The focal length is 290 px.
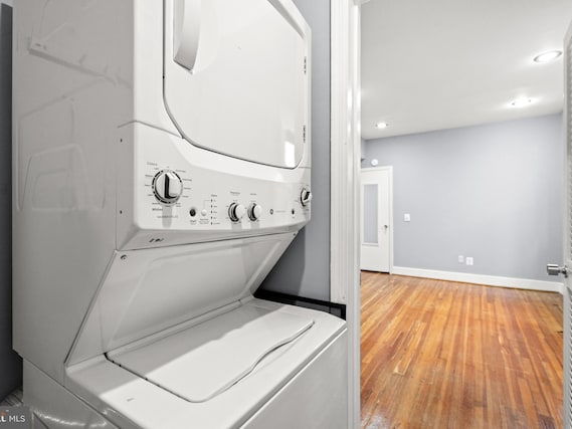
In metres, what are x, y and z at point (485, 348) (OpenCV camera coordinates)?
(1.84, 1.24, 2.73)

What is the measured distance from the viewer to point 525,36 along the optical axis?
2.46 meters

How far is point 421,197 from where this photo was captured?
5.37 m

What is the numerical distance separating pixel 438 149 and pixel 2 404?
5.85 metres

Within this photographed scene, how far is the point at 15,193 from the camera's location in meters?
0.84

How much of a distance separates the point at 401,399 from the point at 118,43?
94.8 inches

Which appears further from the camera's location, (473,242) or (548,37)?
(473,242)

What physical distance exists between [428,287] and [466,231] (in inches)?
47.1

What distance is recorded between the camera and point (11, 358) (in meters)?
0.94

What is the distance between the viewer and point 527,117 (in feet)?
14.7

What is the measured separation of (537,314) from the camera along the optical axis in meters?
3.54

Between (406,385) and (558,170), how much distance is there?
4.19 meters

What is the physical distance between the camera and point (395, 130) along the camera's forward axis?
5.19 m

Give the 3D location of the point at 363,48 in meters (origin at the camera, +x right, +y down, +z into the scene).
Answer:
(0.70, -1.50, 2.65)

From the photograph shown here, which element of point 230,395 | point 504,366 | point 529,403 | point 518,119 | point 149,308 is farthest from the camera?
point 518,119

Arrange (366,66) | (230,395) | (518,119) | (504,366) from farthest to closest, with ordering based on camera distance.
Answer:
1. (518,119)
2. (366,66)
3. (504,366)
4. (230,395)

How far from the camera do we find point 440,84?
11.0 feet

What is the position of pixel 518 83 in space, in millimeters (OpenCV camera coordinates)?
(2622, -1479, 3342)

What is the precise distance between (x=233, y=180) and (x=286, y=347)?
506 mm

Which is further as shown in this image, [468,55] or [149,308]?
[468,55]

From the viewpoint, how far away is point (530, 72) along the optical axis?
10.1 feet

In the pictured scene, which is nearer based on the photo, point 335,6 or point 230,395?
point 230,395

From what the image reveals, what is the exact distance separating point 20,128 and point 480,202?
565 centimetres
